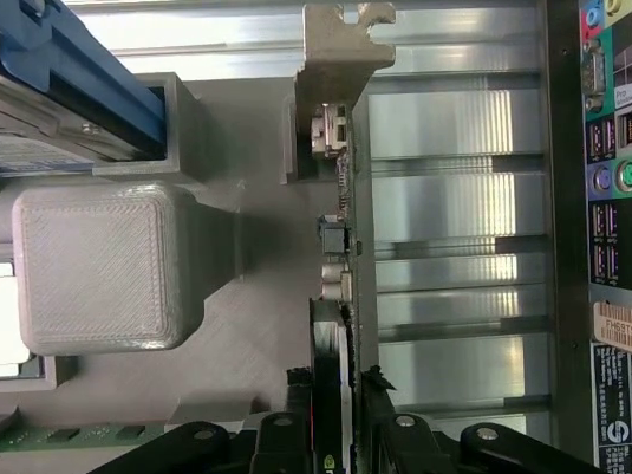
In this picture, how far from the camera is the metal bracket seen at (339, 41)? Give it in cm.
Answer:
9.9
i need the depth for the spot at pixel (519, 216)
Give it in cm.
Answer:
22.5
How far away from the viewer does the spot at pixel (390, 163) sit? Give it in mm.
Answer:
224
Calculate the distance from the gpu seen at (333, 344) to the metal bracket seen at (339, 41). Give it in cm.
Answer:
8.5
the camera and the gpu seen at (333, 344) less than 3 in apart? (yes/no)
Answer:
No
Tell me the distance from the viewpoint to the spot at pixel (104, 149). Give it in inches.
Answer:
6.1
